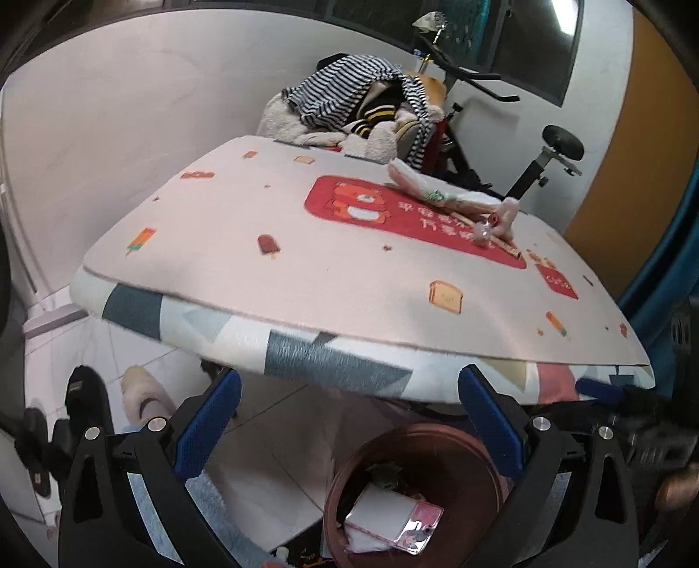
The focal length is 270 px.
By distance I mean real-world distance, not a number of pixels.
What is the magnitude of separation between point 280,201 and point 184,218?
0.451 ft

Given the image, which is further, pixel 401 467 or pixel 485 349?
pixel 401 467

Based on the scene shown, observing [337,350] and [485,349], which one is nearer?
[337,350]

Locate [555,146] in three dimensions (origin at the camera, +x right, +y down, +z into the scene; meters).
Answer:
(0.827, -0.574, 0.714)

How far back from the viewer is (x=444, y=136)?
1.076 metres

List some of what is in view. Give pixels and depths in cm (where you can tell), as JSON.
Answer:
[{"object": "exercise bike", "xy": [545, 162], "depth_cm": 79.3}, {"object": "table", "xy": [306, 315], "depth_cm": 22.8}, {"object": "white packet", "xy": [384, 507], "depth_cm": 36.2}, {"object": "brown round bin", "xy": [436, 431], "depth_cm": 32.7}, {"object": "pink card", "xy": [414, 524]}]

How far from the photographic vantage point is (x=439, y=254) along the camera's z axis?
1.126 ft

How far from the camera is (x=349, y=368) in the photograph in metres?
0.204

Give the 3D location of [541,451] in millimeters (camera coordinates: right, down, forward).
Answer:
(54, 44, 50)

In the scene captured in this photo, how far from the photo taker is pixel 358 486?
401 mm

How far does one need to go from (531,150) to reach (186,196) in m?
1.458

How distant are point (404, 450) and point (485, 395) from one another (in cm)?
37.3

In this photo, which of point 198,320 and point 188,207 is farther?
point 188,207

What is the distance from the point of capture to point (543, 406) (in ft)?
0.719

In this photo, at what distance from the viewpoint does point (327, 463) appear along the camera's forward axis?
54.7cm

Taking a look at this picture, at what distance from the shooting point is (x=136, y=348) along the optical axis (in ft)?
2.040

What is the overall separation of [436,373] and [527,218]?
631 millimetres

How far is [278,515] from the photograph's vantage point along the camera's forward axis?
0.427 meters
